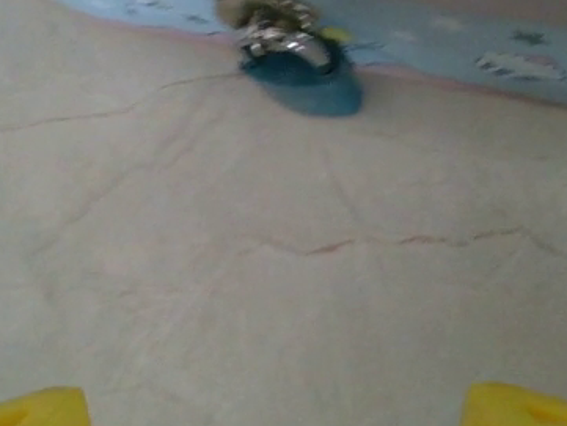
Which of the padlock at pixel column 302, row 87 and the spot at column 124, row 22 is the camera farther from?
The spot at column 124, row 22
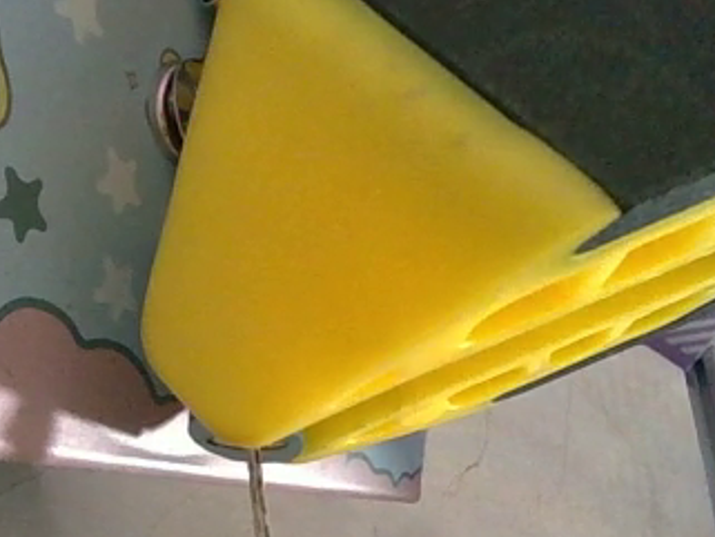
Which of the spot at column 79, row 170 and the spot at column 615, row 404 is the camera farther from?
The spot at column 615, row 404
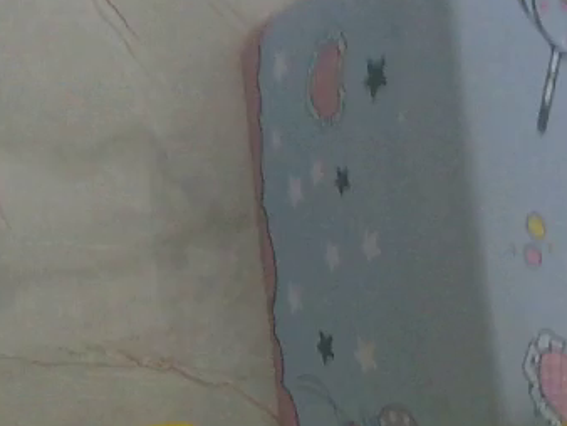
Which of the box at pixel column 515, row 223 and the spot at column 272, row 359 is the camera farther from?
The spot at column 272, row 359
